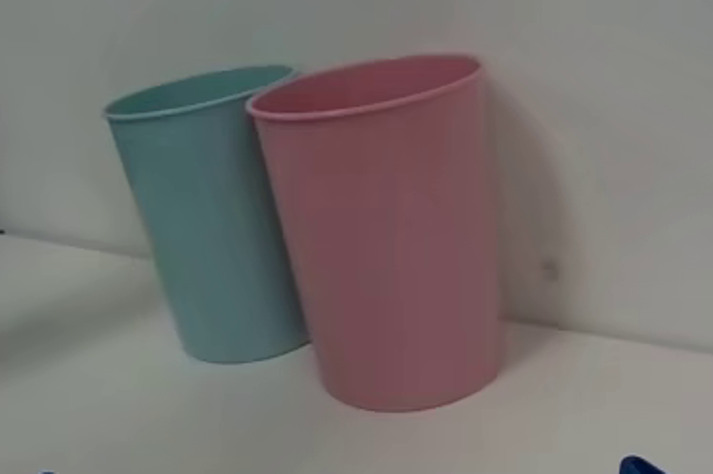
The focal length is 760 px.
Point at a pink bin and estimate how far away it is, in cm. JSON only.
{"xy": [387, 207], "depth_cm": 47.2}
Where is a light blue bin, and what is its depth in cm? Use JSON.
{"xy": [201, 190], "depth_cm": 57.5}
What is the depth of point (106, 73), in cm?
81.5
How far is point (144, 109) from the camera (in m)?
0.678
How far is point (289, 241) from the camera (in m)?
0.536
